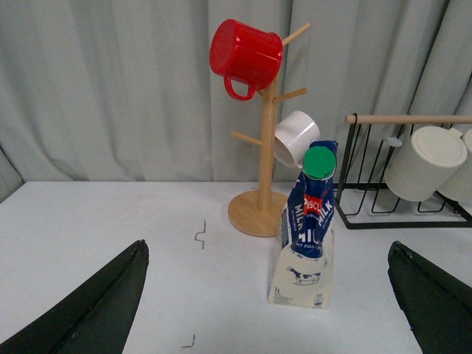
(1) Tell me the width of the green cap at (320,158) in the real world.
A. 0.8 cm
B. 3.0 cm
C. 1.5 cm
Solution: B
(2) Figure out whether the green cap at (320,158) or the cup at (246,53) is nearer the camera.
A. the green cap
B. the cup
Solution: A
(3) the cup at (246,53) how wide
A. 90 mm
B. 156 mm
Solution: A
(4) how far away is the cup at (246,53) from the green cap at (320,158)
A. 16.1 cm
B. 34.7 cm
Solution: A
